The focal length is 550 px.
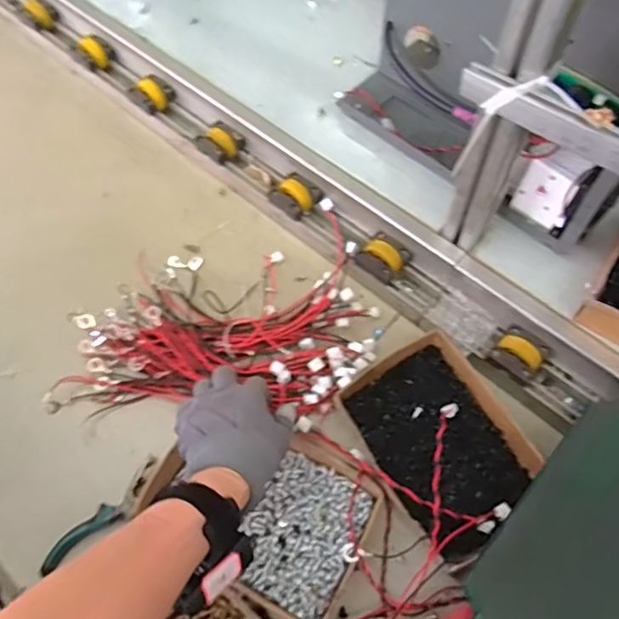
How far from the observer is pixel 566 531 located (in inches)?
19.26

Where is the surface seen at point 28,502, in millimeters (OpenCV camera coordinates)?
(-312, 215, 616)

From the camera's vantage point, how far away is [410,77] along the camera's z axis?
2.346 ft

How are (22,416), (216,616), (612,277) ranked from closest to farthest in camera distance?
1. (216,616)
2. (612,277)
3. (22,416)

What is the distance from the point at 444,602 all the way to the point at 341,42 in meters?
0.734

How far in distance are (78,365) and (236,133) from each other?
1.242 feet

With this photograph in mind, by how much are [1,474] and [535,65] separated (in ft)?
2.212

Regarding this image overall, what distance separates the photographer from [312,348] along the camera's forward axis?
0.657 m

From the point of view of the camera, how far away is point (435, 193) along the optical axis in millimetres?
672

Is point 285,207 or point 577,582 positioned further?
point 285,207

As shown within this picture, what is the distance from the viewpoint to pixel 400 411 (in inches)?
24.35

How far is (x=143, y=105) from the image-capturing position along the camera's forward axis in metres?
0.835

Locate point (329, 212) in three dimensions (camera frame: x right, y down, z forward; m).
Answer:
(0.026, -0.128, 0.731)

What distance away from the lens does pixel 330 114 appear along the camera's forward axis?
2.449 feet

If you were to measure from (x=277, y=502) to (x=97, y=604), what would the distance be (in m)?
0.297

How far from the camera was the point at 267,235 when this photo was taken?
75.7 cm

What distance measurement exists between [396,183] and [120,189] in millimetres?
413

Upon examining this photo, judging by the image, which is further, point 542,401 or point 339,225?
point 339,225

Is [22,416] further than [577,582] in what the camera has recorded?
Yes

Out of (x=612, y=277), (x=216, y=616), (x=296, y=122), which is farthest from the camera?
(x=296, y=122)

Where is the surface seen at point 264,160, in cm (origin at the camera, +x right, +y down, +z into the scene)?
(-6.3, -20.9, 77.7)

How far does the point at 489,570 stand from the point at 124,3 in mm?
934

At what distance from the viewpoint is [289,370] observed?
64.3cm
